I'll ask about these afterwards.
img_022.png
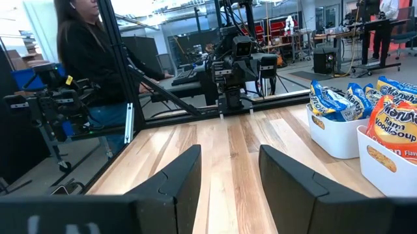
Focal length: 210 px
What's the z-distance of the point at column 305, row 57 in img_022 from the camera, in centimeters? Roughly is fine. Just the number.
440
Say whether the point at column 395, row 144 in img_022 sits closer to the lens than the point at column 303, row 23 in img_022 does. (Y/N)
Y
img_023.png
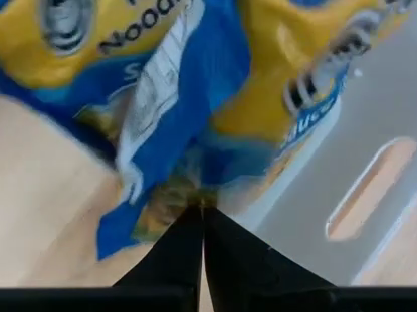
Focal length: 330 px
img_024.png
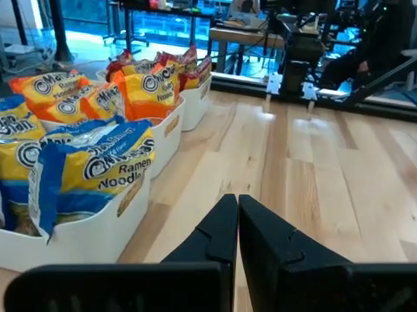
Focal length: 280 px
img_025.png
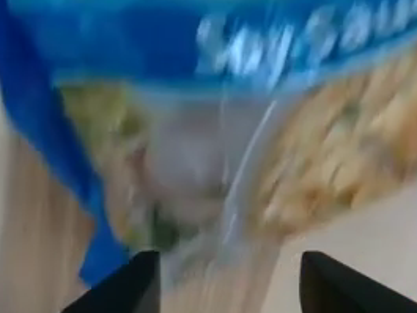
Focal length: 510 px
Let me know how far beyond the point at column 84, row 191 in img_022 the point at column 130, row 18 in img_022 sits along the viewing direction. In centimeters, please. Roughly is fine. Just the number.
341
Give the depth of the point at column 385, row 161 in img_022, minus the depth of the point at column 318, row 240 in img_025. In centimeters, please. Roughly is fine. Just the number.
12
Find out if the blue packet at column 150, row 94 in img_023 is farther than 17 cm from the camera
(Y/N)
N
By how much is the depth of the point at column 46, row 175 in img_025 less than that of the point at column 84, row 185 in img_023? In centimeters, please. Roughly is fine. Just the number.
5
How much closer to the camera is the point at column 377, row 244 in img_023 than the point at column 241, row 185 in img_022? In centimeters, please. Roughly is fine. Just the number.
24
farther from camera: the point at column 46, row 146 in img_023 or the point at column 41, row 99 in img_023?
point at column 46, row 146 in img_023
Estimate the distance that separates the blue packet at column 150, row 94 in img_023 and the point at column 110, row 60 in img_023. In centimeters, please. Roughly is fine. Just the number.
4
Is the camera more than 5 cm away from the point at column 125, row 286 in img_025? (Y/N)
Y
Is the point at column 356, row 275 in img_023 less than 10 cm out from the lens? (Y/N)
N
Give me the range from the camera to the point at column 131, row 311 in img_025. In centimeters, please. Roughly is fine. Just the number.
7
